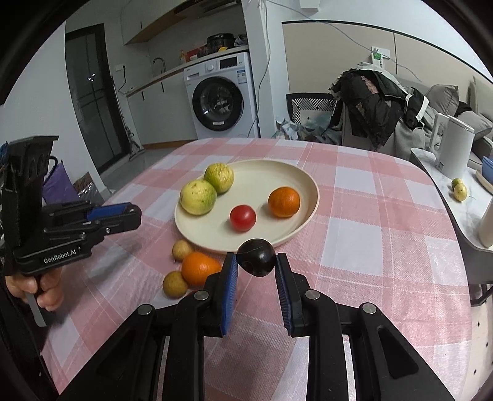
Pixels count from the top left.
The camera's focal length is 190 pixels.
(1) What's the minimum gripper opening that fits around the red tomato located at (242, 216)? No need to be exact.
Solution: 0.03 m.
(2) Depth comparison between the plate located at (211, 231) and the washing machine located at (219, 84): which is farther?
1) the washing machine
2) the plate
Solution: 1
